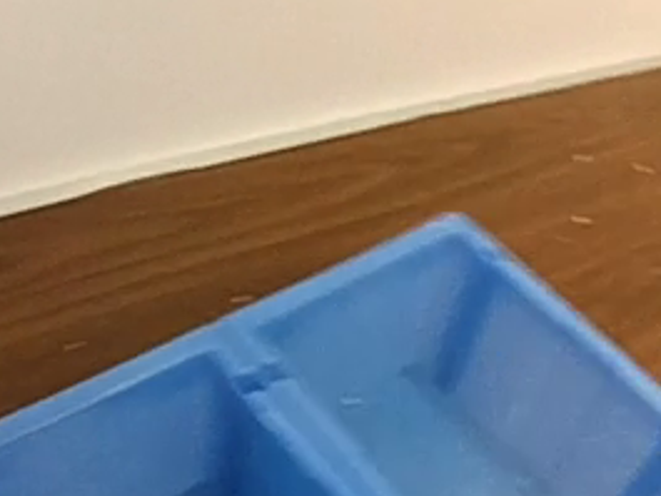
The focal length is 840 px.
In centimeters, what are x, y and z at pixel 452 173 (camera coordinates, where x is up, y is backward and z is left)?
(5.9, -66.4, -9.8)

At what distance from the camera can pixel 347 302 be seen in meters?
0.41

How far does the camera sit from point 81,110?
0.58 metres

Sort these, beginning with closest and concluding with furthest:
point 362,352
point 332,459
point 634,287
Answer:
point 332,459 → point 362,352 → point 634,287

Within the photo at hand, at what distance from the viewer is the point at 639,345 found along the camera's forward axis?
1.809ft

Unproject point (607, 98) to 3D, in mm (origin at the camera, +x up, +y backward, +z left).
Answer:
(146, -787, -273)

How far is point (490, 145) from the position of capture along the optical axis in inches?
27.55

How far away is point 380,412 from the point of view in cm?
48.0

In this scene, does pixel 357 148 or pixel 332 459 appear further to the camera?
pixel 357 148

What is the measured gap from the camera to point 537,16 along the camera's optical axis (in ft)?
2.49

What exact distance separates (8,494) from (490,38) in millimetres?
585

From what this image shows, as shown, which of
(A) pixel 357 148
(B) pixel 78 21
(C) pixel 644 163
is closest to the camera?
(B) pixel 78 21

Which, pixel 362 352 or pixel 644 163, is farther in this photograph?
pixel 644 163

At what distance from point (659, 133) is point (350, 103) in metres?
0.30

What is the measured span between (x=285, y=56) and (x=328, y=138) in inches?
3.06

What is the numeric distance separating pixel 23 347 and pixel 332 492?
25.0 cm

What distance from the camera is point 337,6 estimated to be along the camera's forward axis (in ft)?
2.08

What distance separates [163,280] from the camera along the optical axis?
21.27 inches

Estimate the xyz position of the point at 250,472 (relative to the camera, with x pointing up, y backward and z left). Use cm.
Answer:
(-10.4, -38.0, 3.7)

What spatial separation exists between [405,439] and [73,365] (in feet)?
0.65

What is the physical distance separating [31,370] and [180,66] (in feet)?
0.82

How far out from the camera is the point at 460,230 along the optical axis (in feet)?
1.44

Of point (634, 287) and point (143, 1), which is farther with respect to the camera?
point (634, 287)
